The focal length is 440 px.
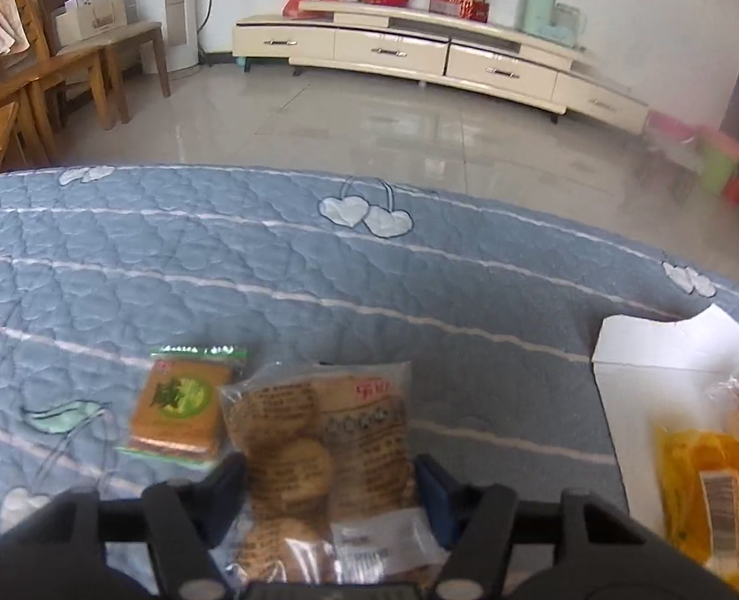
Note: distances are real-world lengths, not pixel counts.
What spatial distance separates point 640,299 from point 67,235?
0.409 meters

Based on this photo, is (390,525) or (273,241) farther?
(273,241)

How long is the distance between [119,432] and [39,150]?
1.624 meters

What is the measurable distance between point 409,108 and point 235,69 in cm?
108.3

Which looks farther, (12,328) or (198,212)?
(198,212)

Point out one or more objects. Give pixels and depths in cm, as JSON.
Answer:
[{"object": "cream cabinet", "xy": [423, 55], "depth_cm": 193.2}, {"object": "white sheet", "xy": [657, 348], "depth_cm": 21.8}, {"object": "green-edged cracker pack", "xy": [183, 404], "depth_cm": 16.6}]

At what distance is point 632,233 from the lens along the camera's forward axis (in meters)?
1.393

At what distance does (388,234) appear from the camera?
28.1 cm

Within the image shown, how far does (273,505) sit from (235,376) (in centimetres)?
8.4

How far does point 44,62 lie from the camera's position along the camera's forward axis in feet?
4.076

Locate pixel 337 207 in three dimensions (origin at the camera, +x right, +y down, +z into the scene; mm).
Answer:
(-21, -64, 297)

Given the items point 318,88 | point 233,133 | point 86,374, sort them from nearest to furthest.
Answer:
1. point 86,374
2. point 233,133
3. point 318,88

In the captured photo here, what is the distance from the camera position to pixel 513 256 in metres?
0.279

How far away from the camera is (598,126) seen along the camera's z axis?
6.887ft

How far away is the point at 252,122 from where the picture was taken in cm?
163.0

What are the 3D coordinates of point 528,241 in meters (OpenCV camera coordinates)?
(0.111, -0.043, 0.294)

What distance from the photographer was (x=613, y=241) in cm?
31.4

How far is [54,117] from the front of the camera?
4.937 feet
